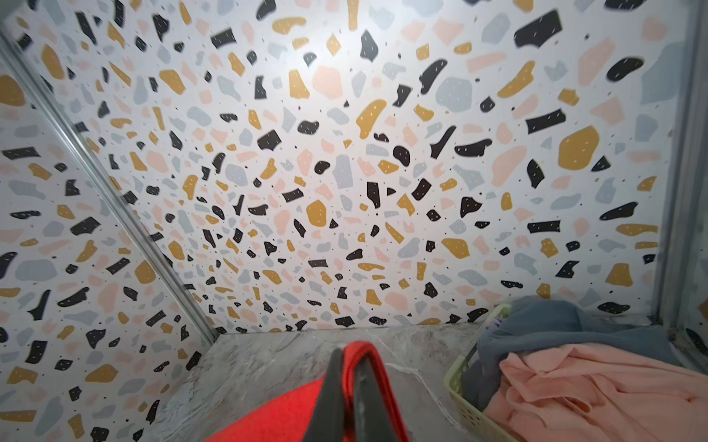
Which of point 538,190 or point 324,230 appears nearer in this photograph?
point 538,190

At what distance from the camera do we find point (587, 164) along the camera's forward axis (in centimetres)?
41.0

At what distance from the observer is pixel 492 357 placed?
348 mm

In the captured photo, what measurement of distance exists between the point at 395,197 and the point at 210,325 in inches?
31.48

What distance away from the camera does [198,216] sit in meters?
0.69

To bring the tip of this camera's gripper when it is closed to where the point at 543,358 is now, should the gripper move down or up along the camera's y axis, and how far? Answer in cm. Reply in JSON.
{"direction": "down", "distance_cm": 11.7}

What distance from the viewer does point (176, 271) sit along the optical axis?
80.8 cm

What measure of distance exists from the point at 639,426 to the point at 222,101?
30.88 inches

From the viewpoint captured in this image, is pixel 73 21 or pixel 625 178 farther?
pixel 73 21

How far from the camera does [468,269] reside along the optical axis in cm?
55.0

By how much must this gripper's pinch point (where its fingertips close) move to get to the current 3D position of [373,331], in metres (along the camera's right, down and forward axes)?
(0.066, 0.230, 0.560)

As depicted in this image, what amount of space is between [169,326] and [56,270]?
12.27 inches

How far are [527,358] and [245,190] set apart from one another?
61.9 cm

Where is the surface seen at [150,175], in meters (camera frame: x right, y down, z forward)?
(-0.530, -0.108, 0.663)

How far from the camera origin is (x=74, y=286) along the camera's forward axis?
0.62 meters

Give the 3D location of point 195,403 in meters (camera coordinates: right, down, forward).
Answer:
(-0.405, 0.460, 0.653)

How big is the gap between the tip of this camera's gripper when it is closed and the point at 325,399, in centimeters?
2.7

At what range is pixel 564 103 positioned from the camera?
385 mm

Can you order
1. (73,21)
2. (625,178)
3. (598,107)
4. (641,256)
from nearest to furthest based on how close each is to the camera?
(598,107), (625,178), (641,256), (73,21)

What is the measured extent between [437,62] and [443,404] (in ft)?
1.85

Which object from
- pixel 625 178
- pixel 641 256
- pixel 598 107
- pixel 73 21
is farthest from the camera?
pixel 73 21

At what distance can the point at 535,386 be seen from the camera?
312 mm

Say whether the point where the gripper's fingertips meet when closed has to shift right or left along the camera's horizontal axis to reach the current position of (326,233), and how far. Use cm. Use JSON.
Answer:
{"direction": "left", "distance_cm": 5.5}

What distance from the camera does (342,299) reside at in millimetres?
686

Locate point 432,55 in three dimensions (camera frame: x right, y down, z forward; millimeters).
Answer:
(138, -251, 408)

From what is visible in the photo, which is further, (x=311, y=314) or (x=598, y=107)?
(x=311, y=314)

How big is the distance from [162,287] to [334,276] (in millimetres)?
579
